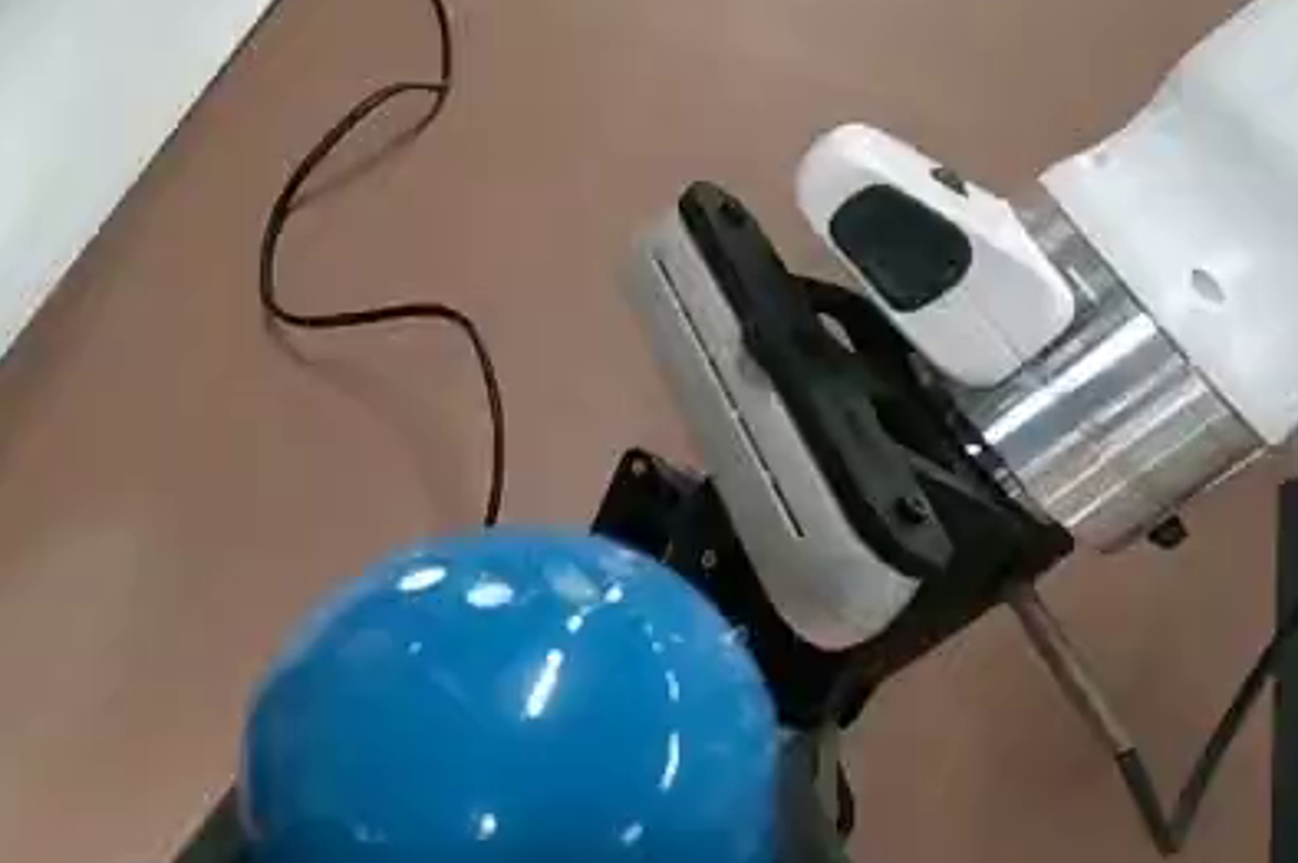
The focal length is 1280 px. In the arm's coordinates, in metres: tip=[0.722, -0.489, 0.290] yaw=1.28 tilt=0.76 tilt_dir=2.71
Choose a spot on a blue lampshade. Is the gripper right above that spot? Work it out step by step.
Blue lampshade: at (508, 808)
Where the gripper would land: (538, 798)
Gap right in the image ≈ -0.006 m
Gap up in the image ≈ -0.016 m
Image right, in the arm's axes = (cos(yaw), sin(yaw)) = (cos(1.28), sin(1.28)) = (0.287, 0.958)
Image up, in the arm's axes = (-sin(yaw), cos(yaw)) = (-0.958, 0.287)
Move = gap right * image right + gap up * image up = -0.006 * (0.287, 0.958) + (-0.016) * (-0.958, 0.287) = (0.014, -0.010) m
New position = tip + move = (0.722, -0.489) + (0.014, -0.010) = (0.736, -0.499) m
Length of the move = sqrt(0.014^2 + (-0.010)^2) = 0.017 m
Lined up (within 0.02 m)? 0.017 < 0.02, so yes
